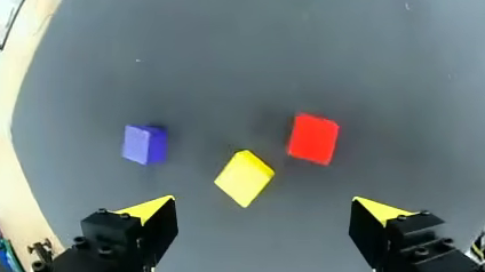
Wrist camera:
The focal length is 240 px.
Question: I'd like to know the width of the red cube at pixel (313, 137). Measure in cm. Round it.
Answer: 3 cm wide.

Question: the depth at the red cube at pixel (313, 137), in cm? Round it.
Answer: 16 cm.

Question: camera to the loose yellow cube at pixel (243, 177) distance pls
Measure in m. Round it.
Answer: 0.17 m.

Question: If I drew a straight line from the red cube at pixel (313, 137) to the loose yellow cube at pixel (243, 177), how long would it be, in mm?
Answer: About 58 mm apart.

